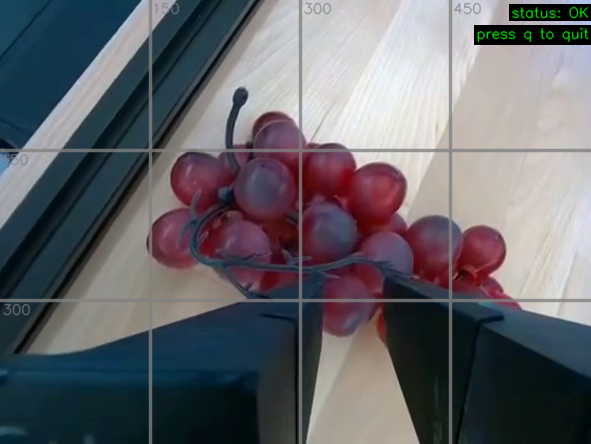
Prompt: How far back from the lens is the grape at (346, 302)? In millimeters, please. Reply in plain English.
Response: The camera is 124 millimetres from the grape at (346, 302).

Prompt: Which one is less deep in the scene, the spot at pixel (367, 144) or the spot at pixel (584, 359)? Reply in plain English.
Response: The spot at pixel (584, 359) is nearer the lens.

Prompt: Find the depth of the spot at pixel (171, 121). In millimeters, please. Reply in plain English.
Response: Roughly 153 millimetres from the viewpoint.

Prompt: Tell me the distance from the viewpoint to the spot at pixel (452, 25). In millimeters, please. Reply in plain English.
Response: I'd say 208 millimetres.

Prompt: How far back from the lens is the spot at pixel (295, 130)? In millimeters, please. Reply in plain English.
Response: I'd estimate 143 millimetres.

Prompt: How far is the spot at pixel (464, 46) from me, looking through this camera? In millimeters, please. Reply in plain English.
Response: It's 207 millimetres away.

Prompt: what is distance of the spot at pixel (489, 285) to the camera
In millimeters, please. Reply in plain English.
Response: About 145 millimetres from the camera.

